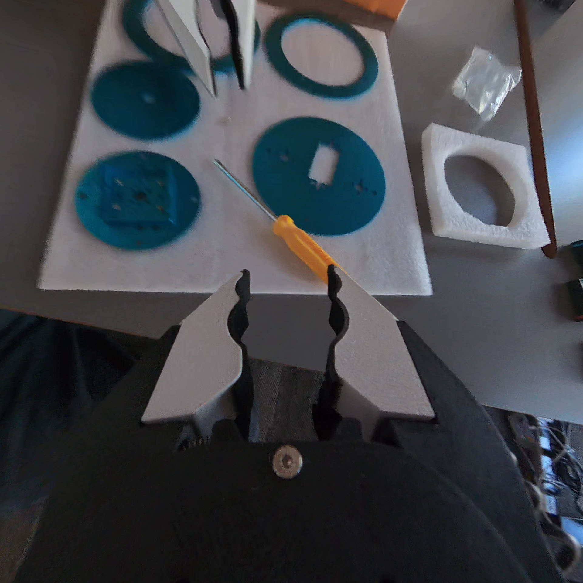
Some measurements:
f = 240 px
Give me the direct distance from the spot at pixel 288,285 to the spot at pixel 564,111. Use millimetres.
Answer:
About 446 millimetres apart.
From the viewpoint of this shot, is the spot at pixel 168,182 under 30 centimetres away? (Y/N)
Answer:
Y
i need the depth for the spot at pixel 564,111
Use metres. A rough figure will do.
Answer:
It's roughly 0.32 metres from the lens.
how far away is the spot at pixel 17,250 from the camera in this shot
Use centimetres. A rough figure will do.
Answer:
That's 16 centimetres.
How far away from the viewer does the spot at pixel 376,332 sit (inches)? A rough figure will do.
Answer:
I'd say 3 inches.
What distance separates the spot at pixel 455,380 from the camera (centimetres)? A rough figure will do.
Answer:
7 centimetres, roughly.
